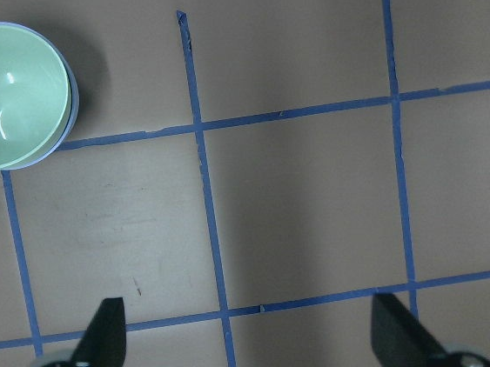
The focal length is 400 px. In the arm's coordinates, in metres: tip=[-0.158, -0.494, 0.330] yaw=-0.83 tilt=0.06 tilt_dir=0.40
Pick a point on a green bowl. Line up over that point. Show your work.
Green bowl: at (1, 86)
Where the gripper would land: (220, 192)
Offset right in the image ≈ -0.251 m
Offset up in the image ≈ 0.132 m
Image right, in the arm's axes = (cos(yaw), sin(yaw)) = (cos(-0.83), sin(-0.83)) = (0.675, -0.738)
Image up, in the arm's axes = (-sin(yaw), cos(yaw)) = (0.738, 0.675)
Move = offset right * image right + offset up * image up = -0.251 * (0.675, -0.738) + 0.132 * (0.738, 0.675) = (-0.072, 0.274) m
New position = tip + move = (-0.158, -0.494) + (-0.072, 0.274) = (-0.230, -0.220) m
Length of the move = sqrt((-0.072)^2 + 0.274^2) = 0.283 m
Lined up to begin with (within 0.02 m)? 0.283 >= 0.02, so no
